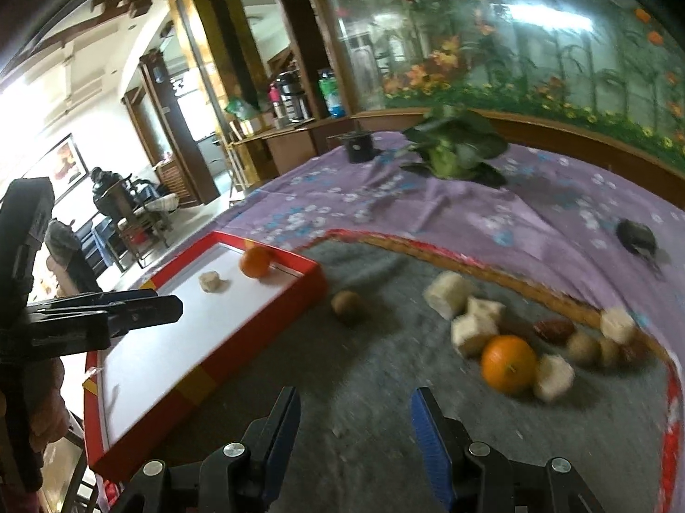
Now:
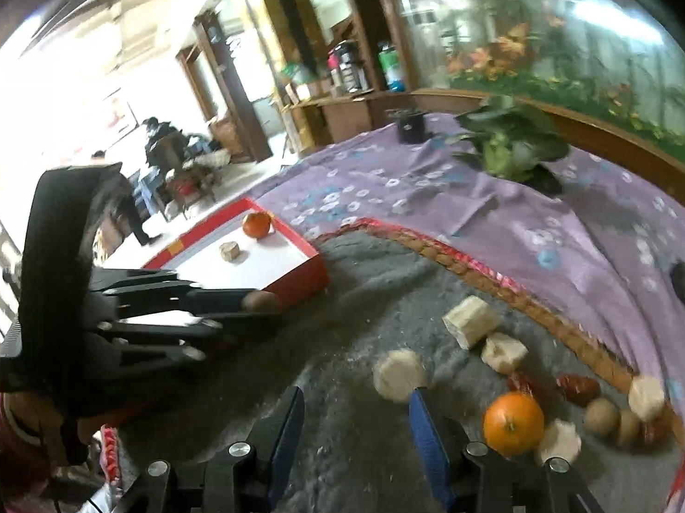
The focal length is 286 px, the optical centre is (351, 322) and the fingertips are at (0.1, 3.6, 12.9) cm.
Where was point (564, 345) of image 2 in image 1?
[534, 300]
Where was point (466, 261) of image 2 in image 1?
[432, 250]
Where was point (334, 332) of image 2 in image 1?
[328, 328]
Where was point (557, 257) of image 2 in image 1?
[512, 235]
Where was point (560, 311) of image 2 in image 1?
[524, 275]
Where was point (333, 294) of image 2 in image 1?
[321, 297]
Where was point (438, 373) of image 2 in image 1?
[429, 341]
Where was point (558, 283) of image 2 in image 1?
[517, 255]
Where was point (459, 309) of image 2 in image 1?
[437, 283]
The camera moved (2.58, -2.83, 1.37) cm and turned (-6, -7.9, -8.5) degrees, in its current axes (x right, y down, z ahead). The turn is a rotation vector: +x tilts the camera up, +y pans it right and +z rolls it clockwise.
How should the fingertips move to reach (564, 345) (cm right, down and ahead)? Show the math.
Same point in image 1: (534, 300)
Lens distortion: too large to triangulate
Depth by eye ≈ 15.5 cm
Right of the camera ≈ 14.6 cm
Down from the camera ≈ 1.5 cm
From the fingertips = (right, down, depth) - fingertips = (14.6, 1.5, 15.5) - (0.1, 3.6, 12.9) = (14.5, -2.1, 2.6) cm
Between the fingers? no
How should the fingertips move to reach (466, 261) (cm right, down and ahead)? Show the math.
Same point in image 1: (432, 250)
Lens distortion: small
With the camera's turn undone = (432, 250) rotated by (6, 7.9, 8.5) degrees = (493, 229)
Disparity in y = 229 - 261 = -32 px
Pixels from centre = 229 - 322 = -93 px
Depth = (focal length × move down - pixels from centre × move ahead) / disparity = (286 × (-2.83) - (-93) × 1.37) / (-32) = (-809.38 - (-127.41)) / (-32) = -681.97 / (-32) = 21.3 cm
Right of the camera ≈ 9.2 cm
Down from the camera ≈ -5.0 cm
From the fingertips = (right, down, depth) - fingertips = (9.2, -5.0, 21.3) - (0.1, 3.6, 12.9) = (9.1, -8.6, 8.4) cm
Between the fingers? no
